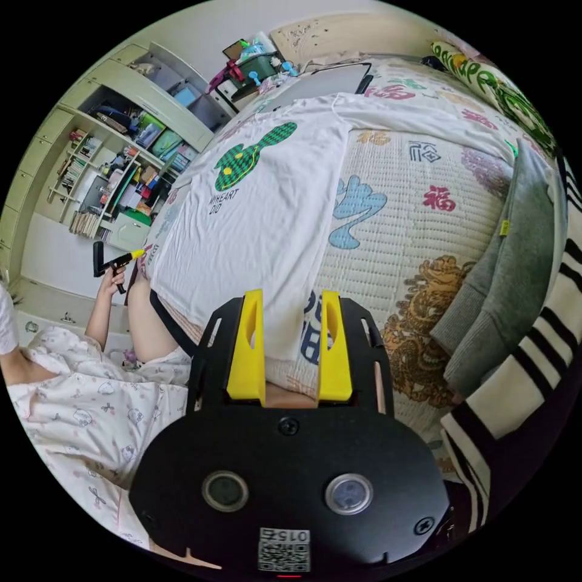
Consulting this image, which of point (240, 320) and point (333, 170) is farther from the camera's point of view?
point (333, 170)

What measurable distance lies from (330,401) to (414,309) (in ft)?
0.62

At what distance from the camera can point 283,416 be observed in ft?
0.15

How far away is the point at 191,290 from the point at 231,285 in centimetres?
14.9

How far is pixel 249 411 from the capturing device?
48 mm

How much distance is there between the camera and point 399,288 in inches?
7.80

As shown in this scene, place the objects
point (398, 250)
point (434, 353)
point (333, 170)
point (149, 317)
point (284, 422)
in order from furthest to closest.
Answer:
1. point (149, 317)
2. point (333, 170)
3. point (398, 250)
4. point (434, 353)
5. point (284, 422)

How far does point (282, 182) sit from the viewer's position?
32.0 cm

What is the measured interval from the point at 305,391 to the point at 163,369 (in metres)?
0.57

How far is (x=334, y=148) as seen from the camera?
0.925ft

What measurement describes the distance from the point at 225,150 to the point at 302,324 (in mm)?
796

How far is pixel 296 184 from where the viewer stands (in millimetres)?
300

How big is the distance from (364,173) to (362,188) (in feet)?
0.13

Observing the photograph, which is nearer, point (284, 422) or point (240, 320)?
point (284, 422)

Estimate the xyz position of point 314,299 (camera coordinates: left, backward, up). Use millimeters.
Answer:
(-37, -249, -7)

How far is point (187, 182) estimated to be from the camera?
699 millimetres

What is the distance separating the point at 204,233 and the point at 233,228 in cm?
12.1

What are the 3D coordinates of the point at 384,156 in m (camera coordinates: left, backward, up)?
(-0.188, -0.240, 0.271)

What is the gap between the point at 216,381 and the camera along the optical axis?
0.06 m

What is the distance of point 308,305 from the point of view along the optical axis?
251 mm

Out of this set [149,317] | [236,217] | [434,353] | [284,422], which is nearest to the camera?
[284,422]

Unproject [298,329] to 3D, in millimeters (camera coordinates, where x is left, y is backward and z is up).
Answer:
(-14, -251, -53)

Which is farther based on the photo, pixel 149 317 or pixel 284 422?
pixel 149 317
